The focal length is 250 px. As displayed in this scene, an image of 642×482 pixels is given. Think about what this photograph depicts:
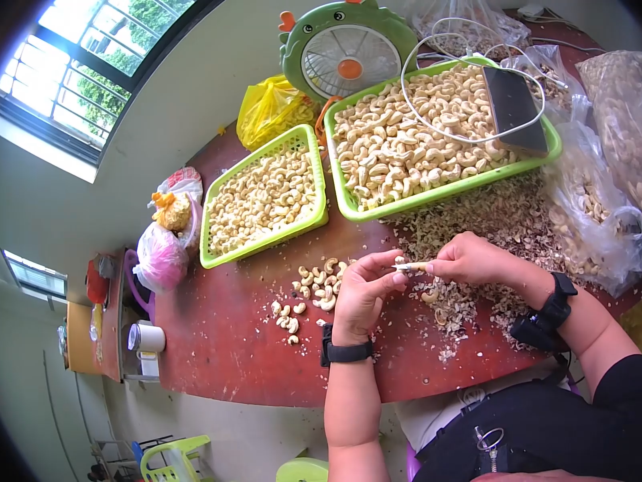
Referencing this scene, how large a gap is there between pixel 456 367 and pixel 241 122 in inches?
28.82

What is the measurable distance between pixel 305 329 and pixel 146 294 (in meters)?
1.568

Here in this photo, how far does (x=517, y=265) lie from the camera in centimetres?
21.1

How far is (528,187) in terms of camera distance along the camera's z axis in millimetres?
257

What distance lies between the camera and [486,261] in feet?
0.753

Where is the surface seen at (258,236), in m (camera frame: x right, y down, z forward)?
(-0.120, -0.009, 0.467)

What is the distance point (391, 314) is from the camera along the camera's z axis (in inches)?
13.90

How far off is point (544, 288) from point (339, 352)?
0.270 metres

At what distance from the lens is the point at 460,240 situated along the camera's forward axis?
25.8cm

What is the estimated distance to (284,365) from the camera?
1.383ft

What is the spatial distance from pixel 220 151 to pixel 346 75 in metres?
0.608

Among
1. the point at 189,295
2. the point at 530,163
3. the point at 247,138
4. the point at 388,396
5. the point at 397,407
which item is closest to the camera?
the point at 530,163

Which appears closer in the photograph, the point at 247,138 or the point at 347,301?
the point at 347,301

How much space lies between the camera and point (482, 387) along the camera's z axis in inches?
11.25

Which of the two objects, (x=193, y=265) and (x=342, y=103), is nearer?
(x=342, y=103)

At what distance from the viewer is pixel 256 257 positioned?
54.2 centimetres

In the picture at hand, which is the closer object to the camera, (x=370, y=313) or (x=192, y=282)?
(x=370, y=313)

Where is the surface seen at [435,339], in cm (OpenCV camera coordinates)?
(16.3, 14.0, 30.5)

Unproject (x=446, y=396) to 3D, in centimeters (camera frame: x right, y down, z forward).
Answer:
(21.6, 27.3, 32.9)

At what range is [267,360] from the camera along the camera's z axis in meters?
0.445

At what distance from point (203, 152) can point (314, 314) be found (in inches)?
33.23

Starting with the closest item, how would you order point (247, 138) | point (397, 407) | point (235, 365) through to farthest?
point (397, 407) < point (235, 365) < point (247, 138)

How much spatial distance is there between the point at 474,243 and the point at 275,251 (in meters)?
0.380
